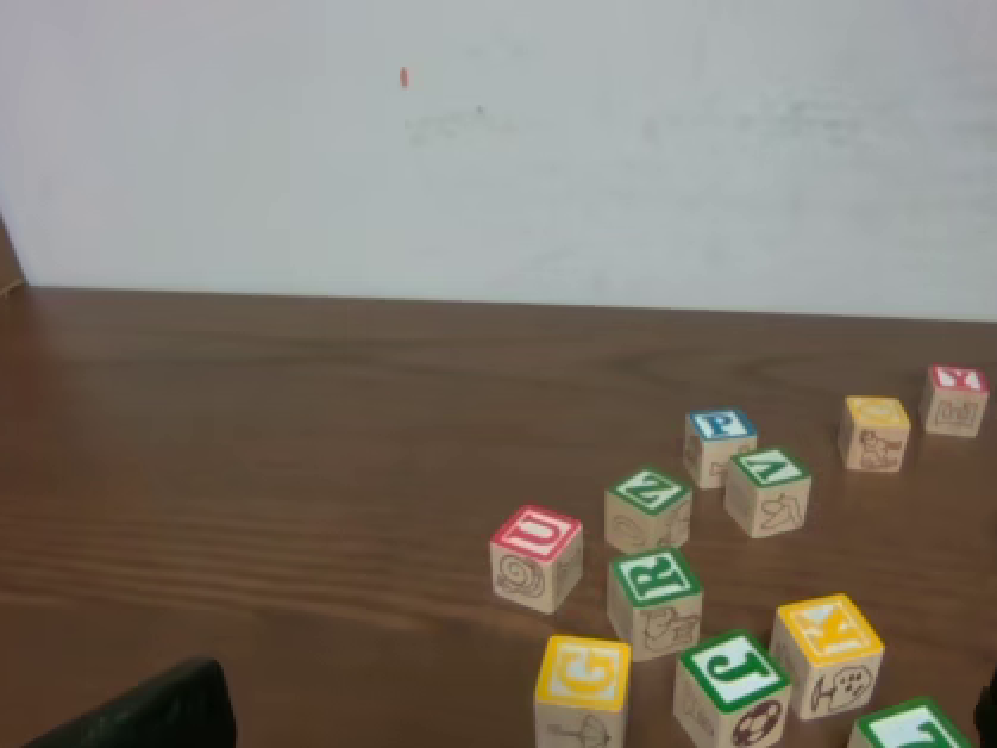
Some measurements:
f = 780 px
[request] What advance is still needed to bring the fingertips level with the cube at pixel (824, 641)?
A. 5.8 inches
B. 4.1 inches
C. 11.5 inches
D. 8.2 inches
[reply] A
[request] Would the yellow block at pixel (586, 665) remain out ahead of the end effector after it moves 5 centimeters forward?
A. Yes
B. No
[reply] A
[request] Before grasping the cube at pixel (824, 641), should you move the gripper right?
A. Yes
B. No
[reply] A
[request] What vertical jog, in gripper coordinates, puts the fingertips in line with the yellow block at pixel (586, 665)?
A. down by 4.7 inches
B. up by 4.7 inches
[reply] A
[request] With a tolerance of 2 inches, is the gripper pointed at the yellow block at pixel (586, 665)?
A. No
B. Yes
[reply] A
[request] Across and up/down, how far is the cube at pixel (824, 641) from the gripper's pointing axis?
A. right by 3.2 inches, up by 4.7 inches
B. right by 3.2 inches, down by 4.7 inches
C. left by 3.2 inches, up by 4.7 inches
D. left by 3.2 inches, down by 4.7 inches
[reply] B
